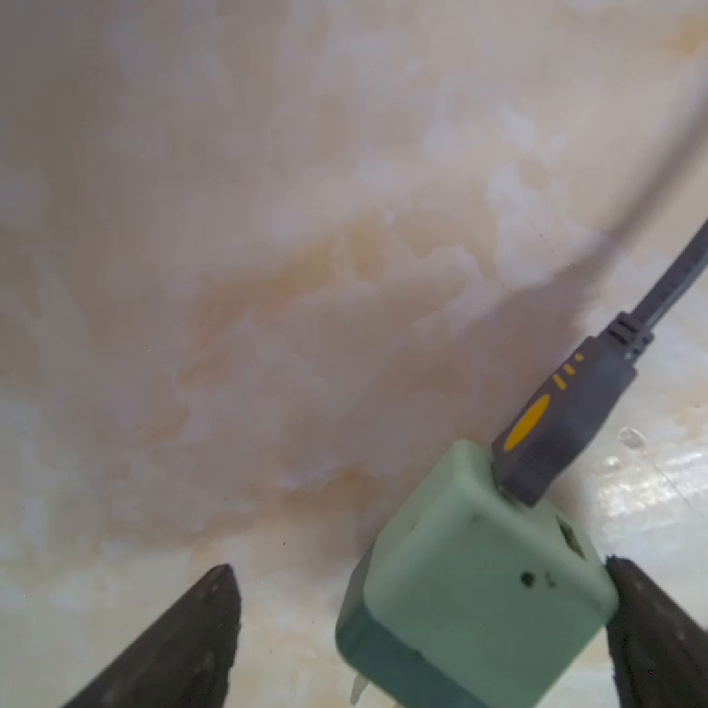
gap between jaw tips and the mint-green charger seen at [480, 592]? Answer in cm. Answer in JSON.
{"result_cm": 2.4}
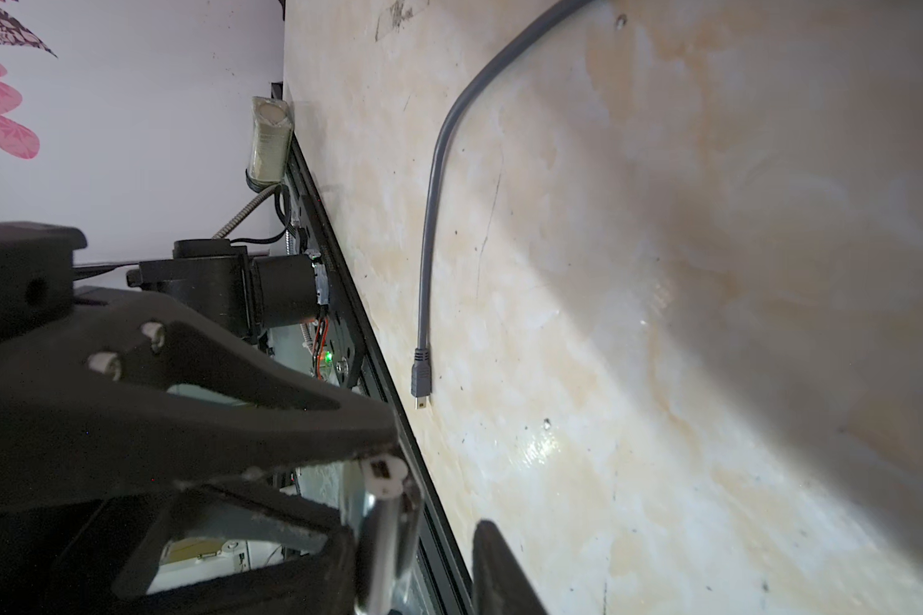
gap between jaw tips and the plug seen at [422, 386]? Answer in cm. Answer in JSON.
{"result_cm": 14.9}
